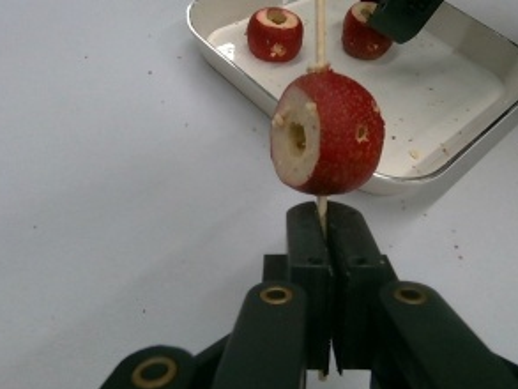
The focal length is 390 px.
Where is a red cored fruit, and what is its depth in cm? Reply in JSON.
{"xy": [326, 124], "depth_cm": 7.6}
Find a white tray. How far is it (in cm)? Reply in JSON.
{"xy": [448, 83], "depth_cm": 21.4}
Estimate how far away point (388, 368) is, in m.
0.07
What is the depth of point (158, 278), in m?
0.13
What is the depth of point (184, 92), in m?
0.18
